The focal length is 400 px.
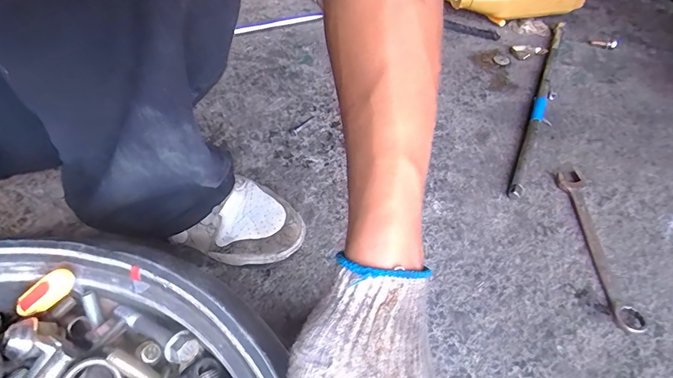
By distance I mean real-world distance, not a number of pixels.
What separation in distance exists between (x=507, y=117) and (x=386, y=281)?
1.708 feet

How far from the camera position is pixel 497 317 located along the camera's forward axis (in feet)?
1.35

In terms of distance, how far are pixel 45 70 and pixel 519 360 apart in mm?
438

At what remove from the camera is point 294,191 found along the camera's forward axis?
52.1 centimetres

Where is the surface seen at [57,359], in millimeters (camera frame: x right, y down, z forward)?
(-148, 91, 216)

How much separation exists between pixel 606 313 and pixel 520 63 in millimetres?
470

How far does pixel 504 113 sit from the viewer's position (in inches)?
24.74

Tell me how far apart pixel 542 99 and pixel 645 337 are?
1.230ft

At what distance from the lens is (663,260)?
0.45 metres

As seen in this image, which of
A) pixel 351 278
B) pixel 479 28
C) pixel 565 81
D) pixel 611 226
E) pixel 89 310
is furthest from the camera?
pixel 479 28

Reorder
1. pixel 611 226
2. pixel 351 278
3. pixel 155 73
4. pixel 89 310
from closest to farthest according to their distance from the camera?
1. pixel 351 278
2. pixel 155 73
3. pixel 89 310
4. pixel 611 226

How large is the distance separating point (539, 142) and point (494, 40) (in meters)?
0.29

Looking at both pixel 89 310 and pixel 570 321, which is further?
pixel 570 321

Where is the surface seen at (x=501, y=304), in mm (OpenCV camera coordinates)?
(178, 124, 418)

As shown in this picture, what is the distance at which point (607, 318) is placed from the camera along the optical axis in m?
0.40

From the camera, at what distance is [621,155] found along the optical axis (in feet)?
1.82

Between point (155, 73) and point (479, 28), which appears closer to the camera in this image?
point (155, 73)

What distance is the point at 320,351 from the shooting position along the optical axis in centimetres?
18.3

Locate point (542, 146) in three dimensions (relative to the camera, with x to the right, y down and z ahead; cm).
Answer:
(30.5, -6.3, 57.5)

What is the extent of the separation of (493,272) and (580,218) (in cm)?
14.9

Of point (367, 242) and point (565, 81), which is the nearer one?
point (367, 242)

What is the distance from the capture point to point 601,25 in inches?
30.73

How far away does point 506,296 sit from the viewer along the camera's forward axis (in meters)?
0.42
